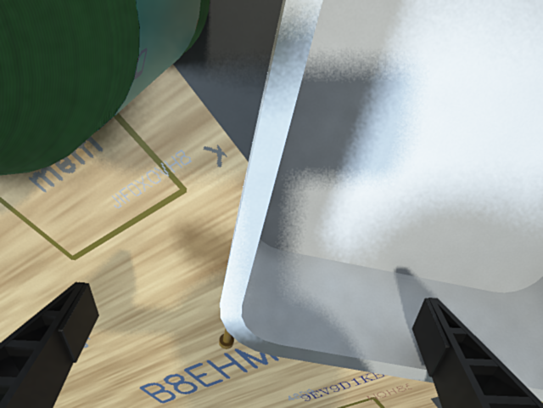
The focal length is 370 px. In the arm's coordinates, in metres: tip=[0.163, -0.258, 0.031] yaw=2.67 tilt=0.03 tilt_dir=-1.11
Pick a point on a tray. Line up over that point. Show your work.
Tray: pixel (394, 185)
Where the gripper would land: (263, 237)
Offset right in the picture ≈ 0.047 m
Offset up in the picture ≈ 0.031 m
Picture right, in the arm's axes = (cos(yaw), sin(yaw)) = (cos(2.67), sin(2.67)) = (-0.891, 0.454)
Picture up, in the arm's axes = (-sin(yaw), cos(yaw)) = (-0.454, -0.891)
Move = offset right * picture right + offset up * picture up = 0.047 * (-0.891, 0.454) + 0.031 * (-0.454, -0.891) = (-0.056, -0.006) m
New position = tip + move = (0.163, -0.258) + (-0.056, -0.006) = (0.107, -0.264) m
Length of the move = sqrt((-0.056)^2 + (-0.006)^2) = 0.056 m
Lined up already (within 0.02 m)? 0.056 >= 0.02, so no
